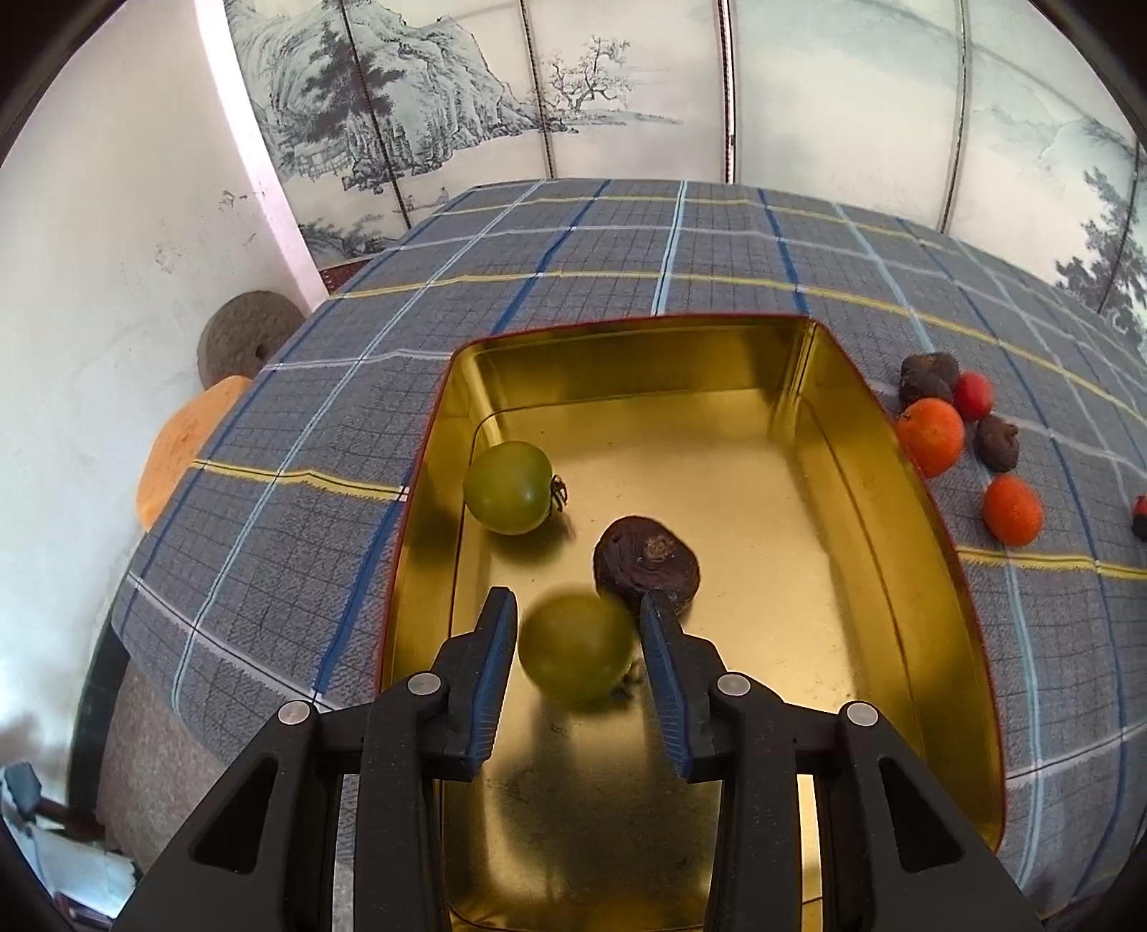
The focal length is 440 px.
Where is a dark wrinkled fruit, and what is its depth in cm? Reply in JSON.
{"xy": [639, 558], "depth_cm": 14.1}
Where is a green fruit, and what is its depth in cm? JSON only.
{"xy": [575, 639], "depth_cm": 10.8}
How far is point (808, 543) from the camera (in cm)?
16.3
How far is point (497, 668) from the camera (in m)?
0.086
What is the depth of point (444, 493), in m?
0.167
